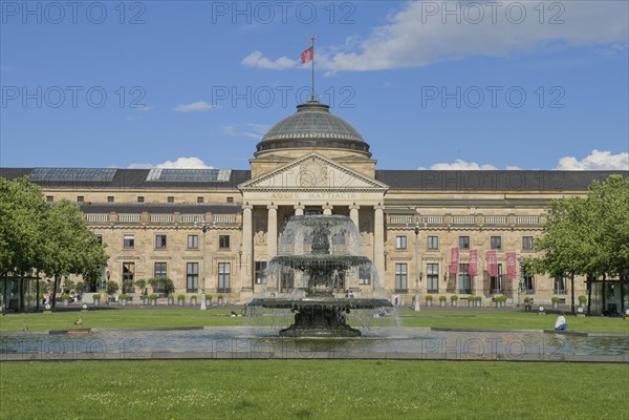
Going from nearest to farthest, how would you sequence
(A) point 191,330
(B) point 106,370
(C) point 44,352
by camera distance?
1. (B) point 106,370
2. (C) point 44,352
3. (A) point 191,330

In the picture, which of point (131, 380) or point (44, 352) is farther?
point (44, 352)

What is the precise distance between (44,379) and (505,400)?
980cm

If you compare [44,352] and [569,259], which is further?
[569,259]

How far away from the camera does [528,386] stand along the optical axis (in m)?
19.8

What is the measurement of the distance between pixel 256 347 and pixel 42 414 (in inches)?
579

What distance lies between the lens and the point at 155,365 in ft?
76.0

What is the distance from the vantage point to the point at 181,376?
21.1 metres

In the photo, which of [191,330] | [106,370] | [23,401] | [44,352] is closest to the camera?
[23,401]

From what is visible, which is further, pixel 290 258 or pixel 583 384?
pixel 290 258

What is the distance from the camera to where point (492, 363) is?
24.3m

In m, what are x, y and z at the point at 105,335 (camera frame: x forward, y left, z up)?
(36.94, 8.12, -4.86)

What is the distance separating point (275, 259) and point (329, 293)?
8.71 feet

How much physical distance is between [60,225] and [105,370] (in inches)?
2274

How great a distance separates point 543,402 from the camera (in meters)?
17.8

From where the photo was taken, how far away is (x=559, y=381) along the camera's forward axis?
20.8 metres

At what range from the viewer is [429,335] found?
3825cm

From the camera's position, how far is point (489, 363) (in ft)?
79.9

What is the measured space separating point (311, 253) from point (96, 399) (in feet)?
67.8

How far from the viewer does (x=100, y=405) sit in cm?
1703

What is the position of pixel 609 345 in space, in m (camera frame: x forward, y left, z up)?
(32.75, -10.16, -4.67)

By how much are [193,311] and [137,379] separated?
52.8m

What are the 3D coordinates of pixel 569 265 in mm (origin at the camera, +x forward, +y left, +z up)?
(70750, -18983, -4093)
